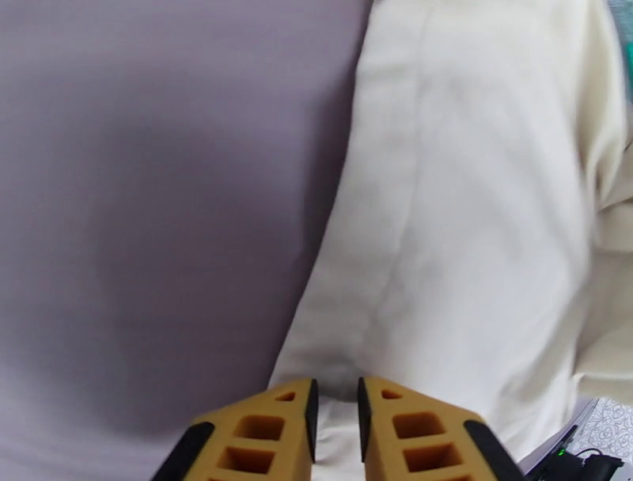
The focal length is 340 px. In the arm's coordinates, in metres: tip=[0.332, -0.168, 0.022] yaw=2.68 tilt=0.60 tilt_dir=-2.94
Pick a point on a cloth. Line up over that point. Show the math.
Cloth: at (471, 281)
Going straight down, the gripper lands at: (330, 395)
Gap right in the picture ≈ 0.059 m
Gap up in the picture ≈ 0.028 m
Picture right, in the arm's axes = (cos(yaw), sin(yaw)) = (cos(2.68), sin(2.68)) = (-0.895, 0.445)
Picture up, in the arm's axes = (-sin(yaw), cos(yaw)) = (-0.445, -0.895)
Move = gap right * picture right + gap up * picture up = 0.059 * (-0.895, 0.445) + 0.028 * (-0.445, -0.895) = (-0.065, 0.001) m
Target = tip + move = (0.332, -0.168) + (-0.065, 0.001) = (0.267, -0.167) m
Length of the move = sqrt((-0.065)^2 + 0.001^2) = 0.065 m
Lined up to begin with (within 0.02 m)? 0.065 >= 0.02, so no
